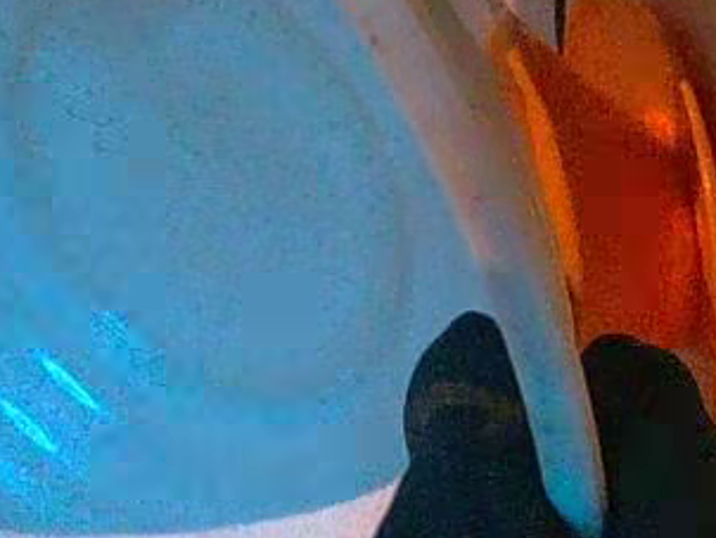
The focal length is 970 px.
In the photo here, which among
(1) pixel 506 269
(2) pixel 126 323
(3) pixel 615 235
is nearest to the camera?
(1) pixel 506 269

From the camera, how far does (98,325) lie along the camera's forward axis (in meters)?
0.172

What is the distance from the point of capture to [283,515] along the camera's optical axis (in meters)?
0.165

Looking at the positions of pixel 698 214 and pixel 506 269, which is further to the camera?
pixel 698 214

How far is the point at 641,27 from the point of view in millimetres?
368

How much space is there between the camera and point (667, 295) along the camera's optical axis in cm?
33.4

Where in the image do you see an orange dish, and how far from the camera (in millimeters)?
(624, 193), 335 millimeters

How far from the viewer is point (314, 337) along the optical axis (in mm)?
147

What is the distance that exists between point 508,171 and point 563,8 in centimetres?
48.4

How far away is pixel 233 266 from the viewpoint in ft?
0.494

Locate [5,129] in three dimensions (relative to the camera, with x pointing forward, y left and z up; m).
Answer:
(0.156, 0.053, 0.021)

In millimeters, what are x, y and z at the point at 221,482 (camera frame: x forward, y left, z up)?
(172, 23, -37)

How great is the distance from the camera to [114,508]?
181 millimetres

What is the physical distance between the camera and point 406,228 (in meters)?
0.122

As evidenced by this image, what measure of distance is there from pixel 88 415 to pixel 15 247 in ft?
0.106

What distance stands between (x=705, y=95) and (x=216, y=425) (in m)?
0.226

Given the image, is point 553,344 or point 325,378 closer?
point 553,344

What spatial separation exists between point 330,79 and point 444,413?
56 millimetres
